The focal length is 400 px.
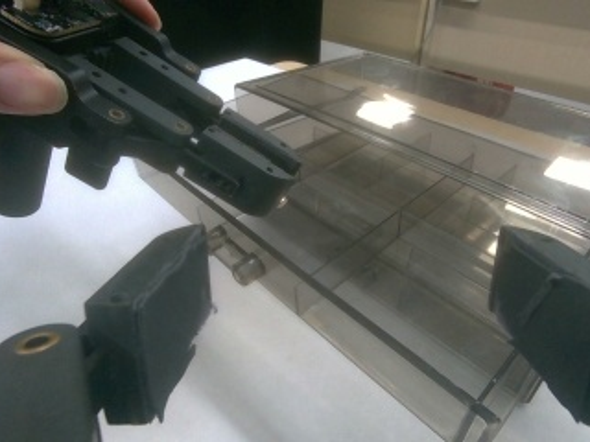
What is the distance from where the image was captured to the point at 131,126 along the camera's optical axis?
0.146 m

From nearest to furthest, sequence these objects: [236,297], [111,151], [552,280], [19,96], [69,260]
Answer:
[552,280] < [19,96] < [111,151] < [236,297] < [69,260]

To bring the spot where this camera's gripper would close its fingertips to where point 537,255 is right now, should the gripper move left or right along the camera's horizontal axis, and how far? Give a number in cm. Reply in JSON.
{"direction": "right", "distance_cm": 3.4}

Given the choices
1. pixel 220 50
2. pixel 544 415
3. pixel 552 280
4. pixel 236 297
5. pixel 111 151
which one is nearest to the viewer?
pixel 552 280

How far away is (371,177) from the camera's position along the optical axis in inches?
8.61

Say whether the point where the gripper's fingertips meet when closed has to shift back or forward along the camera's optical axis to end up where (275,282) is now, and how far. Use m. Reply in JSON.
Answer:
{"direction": "forward", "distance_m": 0.052}

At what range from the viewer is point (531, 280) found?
0.078 meters

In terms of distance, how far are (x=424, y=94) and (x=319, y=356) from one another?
7.75 inches

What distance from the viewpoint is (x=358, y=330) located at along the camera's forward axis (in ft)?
0.427

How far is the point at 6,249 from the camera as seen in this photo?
11.95 inches

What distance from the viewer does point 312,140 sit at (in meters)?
0.243

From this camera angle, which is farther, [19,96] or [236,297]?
[236,297]

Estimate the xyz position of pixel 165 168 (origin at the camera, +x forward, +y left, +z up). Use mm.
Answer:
(160, 51, 21)

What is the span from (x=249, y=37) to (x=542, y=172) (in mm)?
1047

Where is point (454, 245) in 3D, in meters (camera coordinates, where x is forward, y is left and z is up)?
(0.192, -0.078, -0.012)

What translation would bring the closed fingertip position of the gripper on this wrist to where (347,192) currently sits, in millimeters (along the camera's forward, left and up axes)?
(125, -17, 23)

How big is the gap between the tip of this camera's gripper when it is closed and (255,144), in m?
0.080

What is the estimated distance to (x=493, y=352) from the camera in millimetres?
199

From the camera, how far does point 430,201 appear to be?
0.636 feet

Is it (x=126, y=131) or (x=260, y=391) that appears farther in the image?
(x=260, y=391)

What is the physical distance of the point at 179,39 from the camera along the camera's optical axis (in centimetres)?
95.3

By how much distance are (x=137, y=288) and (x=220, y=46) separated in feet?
3.561

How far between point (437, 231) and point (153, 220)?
22.7cm

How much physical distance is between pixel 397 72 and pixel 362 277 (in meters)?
0.165

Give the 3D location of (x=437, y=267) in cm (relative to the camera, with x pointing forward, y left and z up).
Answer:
(20.4, -7.4, -2.4)

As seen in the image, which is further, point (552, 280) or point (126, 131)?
point (126, 131)

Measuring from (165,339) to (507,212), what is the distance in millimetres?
150
